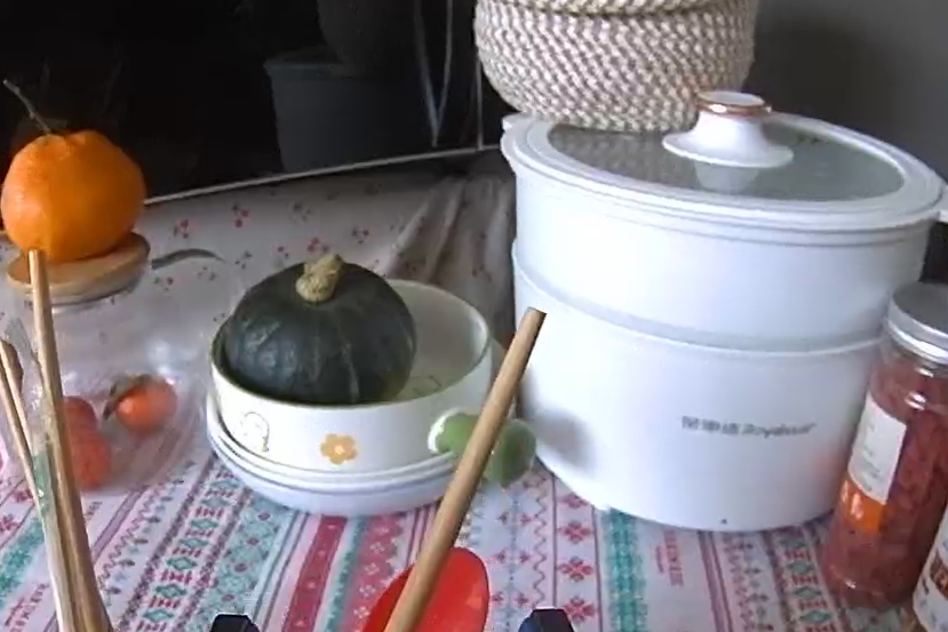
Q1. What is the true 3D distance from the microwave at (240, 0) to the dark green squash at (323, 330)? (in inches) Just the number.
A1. 10.5

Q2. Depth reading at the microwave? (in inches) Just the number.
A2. 20.6

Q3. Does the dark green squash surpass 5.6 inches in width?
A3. nope

